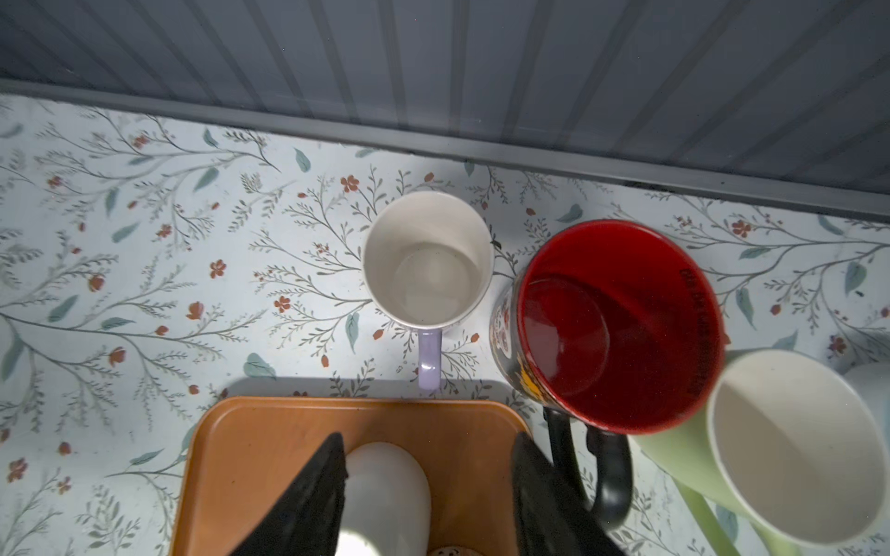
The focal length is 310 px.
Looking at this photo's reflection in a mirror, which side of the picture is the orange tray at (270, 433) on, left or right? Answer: right
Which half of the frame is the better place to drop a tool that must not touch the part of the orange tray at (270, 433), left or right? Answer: right
